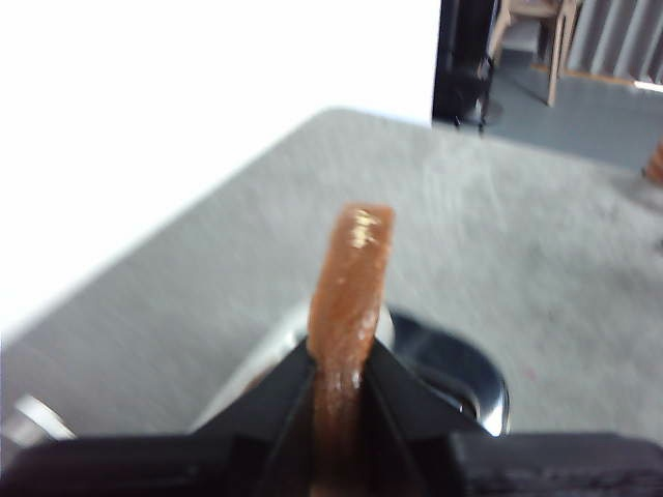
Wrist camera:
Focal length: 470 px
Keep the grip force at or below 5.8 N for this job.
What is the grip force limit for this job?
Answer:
5.8 N
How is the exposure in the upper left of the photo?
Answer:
The upper left is very bright and washed out to white.
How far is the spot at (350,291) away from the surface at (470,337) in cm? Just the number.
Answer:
46.5
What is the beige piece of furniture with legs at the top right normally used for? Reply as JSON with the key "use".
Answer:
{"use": "sitting on"}
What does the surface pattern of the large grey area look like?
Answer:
mottled grey
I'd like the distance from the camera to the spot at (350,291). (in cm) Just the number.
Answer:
11.1
